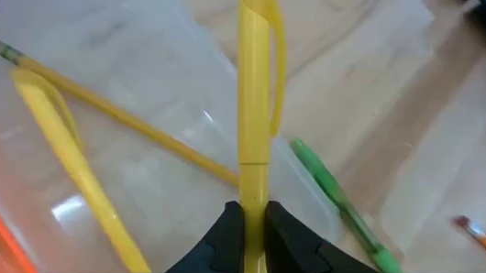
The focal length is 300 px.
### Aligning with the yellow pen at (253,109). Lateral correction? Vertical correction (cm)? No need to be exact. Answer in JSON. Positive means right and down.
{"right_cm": 0, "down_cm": -4}

